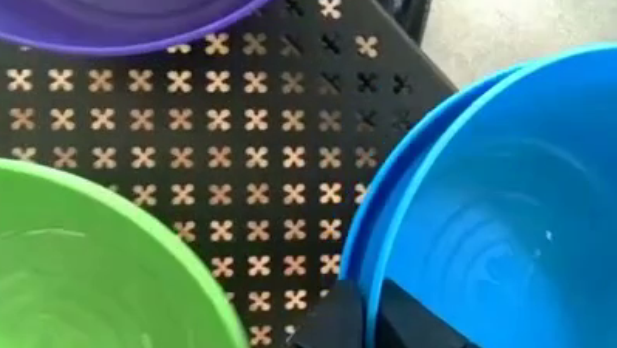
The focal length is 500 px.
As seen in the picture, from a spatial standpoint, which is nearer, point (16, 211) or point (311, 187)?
point (16, 211)

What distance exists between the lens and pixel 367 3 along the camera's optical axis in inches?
6.13

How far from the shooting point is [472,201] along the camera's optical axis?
0.139 meters

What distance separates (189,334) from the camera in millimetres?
137

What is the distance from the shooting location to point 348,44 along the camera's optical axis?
0.155 m

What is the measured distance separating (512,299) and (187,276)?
95mm

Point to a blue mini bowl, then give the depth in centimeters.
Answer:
(591, 228), 14.5 centimeters

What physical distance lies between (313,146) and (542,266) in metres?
0.077

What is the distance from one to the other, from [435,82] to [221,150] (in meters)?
0.069

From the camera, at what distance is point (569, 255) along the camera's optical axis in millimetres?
145

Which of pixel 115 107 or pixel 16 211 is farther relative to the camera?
pixel 115 107

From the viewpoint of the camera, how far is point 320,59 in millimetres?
155

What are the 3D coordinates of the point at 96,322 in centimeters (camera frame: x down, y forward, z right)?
(4.3, 14.3, -6.1)

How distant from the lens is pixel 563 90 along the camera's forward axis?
0.123 meters

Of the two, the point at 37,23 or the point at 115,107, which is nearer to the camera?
the point at 37,23

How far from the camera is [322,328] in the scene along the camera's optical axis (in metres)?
0.077

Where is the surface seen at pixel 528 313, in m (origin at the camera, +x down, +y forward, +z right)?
(0.042, 0.144, 0.066)
